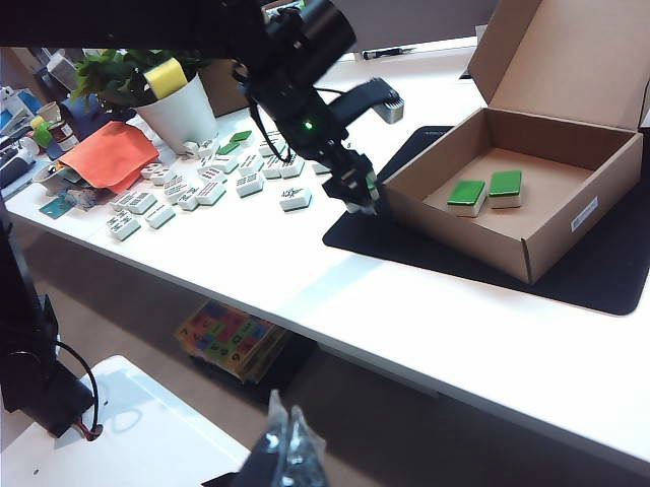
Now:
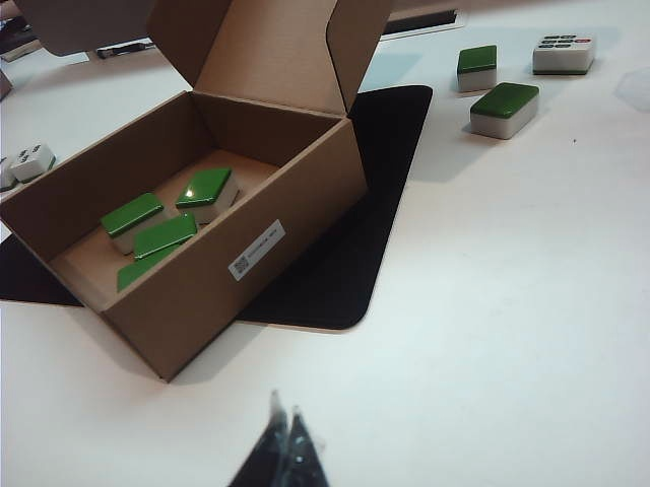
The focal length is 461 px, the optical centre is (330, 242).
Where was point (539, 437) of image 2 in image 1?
out of view
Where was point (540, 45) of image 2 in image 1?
out of view
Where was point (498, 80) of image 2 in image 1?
out of view
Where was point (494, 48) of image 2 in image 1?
out of view
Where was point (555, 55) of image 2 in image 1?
out of view
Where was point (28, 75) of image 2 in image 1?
hidden
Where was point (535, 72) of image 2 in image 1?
out of view
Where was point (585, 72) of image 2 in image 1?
out of view
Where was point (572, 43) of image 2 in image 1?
out of view
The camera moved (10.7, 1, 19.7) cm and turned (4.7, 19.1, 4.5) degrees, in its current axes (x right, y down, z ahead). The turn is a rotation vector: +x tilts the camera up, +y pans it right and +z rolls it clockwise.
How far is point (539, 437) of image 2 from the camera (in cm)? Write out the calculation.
In image 1: out of view, so can't triangulate
Depth ≈ 18.7 cm
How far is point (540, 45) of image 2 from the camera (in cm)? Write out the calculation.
In image 1: out of view, so can't triangulate
Depth ≈ 39.5 cm
